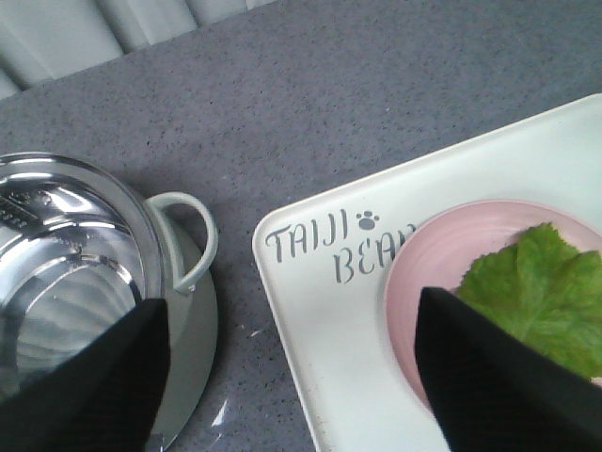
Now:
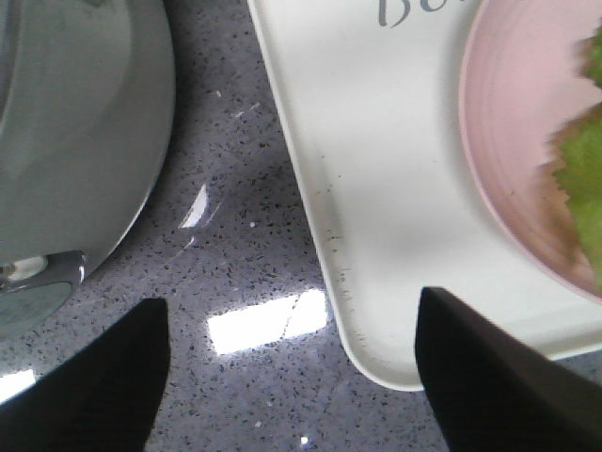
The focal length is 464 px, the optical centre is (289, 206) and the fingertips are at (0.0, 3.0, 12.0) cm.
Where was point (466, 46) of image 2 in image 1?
[385, 287]
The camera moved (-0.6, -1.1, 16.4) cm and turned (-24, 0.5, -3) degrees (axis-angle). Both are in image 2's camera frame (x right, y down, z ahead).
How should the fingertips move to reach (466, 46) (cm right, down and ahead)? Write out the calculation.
Same point in image 1: (385, 287)
Lens distortion: small
Without the rotation = (385, 287) rotated by (24, -0.5, 3) degrees = (383, 95)
Shift in x = 383 - 466 = -83 px
Pixels from centre = 383 - 289 = 94 px
Depth = (focal length * move right - pixels from centre * move ahead) / shift = (464 * (-0.6) - 94 * 16.4) / (-83) = (-278.4 - 1541.6) / (-83) = -1820 / (-83) = 21.9 cm
Right of the camera = (x - centre x) * depth / focal length = (466 - 289) * 21.9 / 464 = 8.4 cm
Down from the camera = (y - centre y) * depth / focal length = (46 - 206) * 21.9 / 464 = -7.6 cm
Offset = (right, down, depth) - fingertips = (8.4, -7.6, 21.9) - (0.0, 3.0, 12.0) = (8.4, -10.6, 9.9) cm
Between the fingers? no
